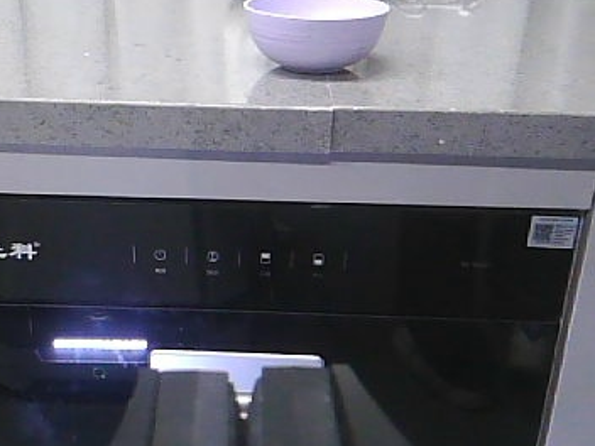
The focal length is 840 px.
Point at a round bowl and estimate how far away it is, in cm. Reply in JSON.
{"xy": [316, 32], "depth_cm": 73.1}
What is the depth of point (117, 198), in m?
0.737
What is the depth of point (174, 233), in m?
0.749
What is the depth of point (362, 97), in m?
0.710
